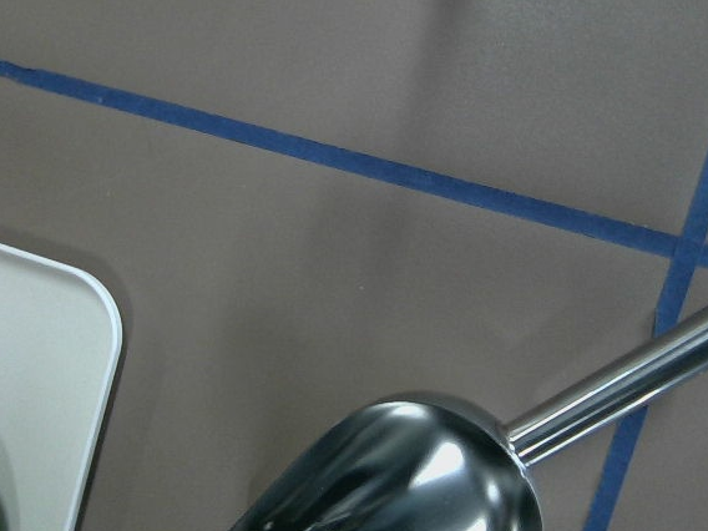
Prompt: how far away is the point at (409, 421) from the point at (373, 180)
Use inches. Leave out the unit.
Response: 4.4

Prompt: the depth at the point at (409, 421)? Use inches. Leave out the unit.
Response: 9.2

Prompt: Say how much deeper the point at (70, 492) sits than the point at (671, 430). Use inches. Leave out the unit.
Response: 1.7

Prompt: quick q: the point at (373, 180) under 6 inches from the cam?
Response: No.

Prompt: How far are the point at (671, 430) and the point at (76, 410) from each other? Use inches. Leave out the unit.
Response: 11.2

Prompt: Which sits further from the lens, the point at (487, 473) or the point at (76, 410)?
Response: point at (76, 410)

